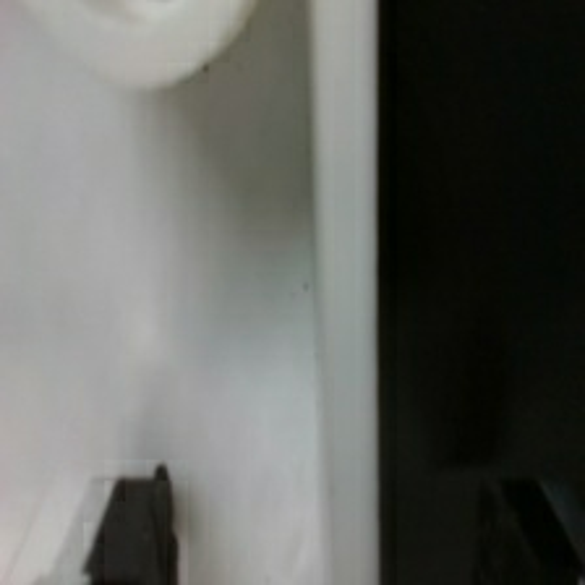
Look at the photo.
1. Is it more than 30 mm from the camera to the panel at (184,288)?
(A) No
(B) Yes
B
2. Is it more than 100 mm from the camera to the point at (265,231)?
(A) Yes
(B) No
B
3. Is it more than 50 mm from the camera to the point at (100,460)?
(A) Yes
(B) No
A
